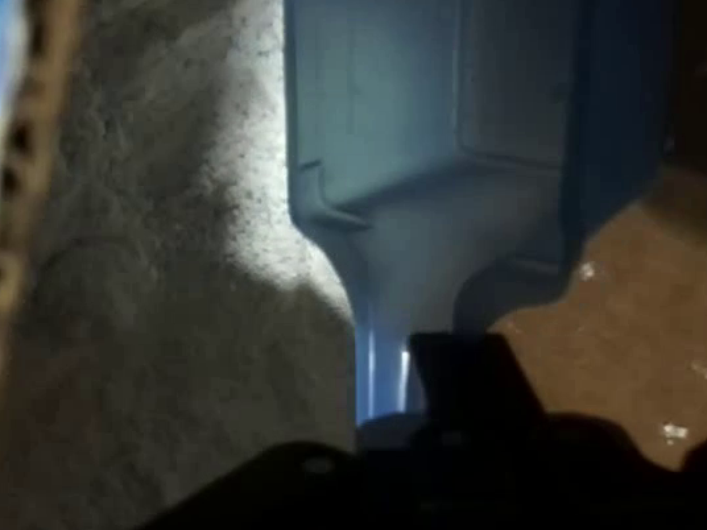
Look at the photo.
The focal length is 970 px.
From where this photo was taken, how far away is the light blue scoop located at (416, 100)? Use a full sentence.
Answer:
In camera coordinates, the light blue scoop located at (416, 100) has a depth of 0.163 m.
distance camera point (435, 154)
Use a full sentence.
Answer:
Point (435, 154) lies at roughly 0.164 m from the camera.
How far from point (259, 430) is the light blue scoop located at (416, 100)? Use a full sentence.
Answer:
In the real scene, the light blue scoop located at (416, 100) and point (259, 430) are separated by 0.150 m, point to point.
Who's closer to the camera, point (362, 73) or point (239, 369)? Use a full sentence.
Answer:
Of point (239, 369) and point (362, 73), the one nearer the lens is point (362, 73).
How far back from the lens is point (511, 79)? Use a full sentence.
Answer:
Measured from the camera, point (511, 79) is 0.160 m away.
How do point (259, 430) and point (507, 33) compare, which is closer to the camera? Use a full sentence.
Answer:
Looking at point (259, 430) and point (507, 33), the camera sits closer to point (507, 33).
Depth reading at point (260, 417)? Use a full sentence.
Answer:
Point (260, 417) sits 0.286 m from the camera.
